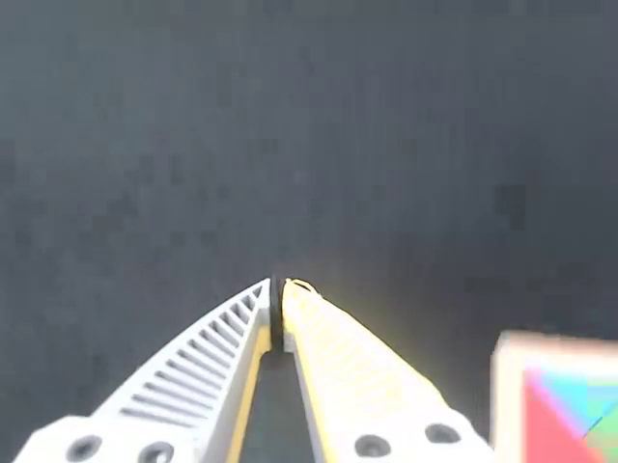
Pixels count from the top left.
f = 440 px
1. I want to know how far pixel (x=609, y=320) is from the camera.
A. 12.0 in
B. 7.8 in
B
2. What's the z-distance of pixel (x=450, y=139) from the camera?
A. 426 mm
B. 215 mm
B
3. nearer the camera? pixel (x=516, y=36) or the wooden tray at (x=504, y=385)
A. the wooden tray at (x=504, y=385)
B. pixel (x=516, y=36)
A
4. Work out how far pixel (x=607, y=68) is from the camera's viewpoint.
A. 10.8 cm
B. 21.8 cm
B
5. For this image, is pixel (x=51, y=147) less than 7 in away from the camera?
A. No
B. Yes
A
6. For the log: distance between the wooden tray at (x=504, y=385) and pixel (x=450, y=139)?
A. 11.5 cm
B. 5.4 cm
A
